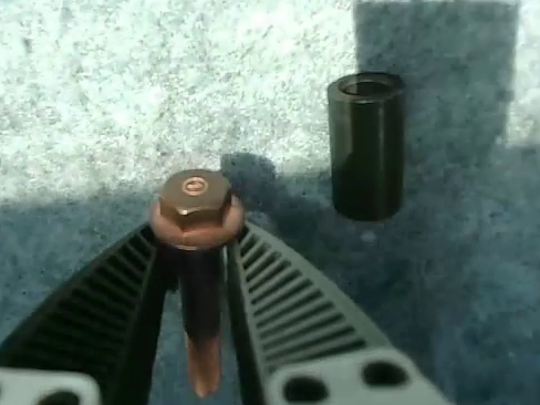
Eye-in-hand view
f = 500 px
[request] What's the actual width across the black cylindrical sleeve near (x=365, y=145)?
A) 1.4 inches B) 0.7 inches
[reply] B
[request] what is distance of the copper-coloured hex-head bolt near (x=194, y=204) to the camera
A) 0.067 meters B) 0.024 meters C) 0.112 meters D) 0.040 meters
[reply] C
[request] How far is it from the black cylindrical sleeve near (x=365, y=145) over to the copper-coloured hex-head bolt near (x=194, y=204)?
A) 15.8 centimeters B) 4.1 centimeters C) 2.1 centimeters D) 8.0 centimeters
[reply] B
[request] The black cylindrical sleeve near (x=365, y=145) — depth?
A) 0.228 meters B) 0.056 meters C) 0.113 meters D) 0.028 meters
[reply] C
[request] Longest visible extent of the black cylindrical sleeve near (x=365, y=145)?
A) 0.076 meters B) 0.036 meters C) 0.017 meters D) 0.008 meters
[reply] B
